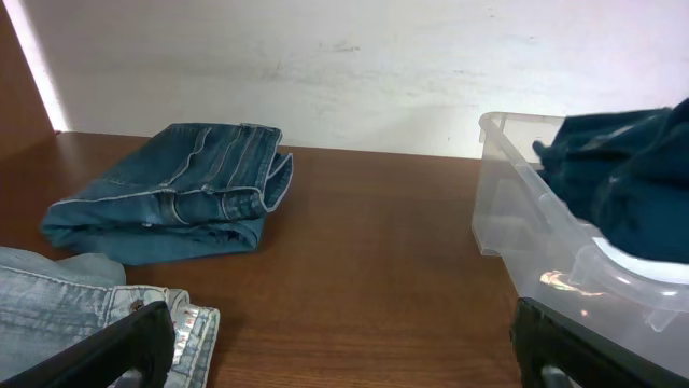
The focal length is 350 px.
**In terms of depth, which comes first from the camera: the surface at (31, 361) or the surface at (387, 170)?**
the surface at (31, 361)

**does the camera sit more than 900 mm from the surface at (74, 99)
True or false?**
false

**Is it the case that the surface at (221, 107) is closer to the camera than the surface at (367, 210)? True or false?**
false

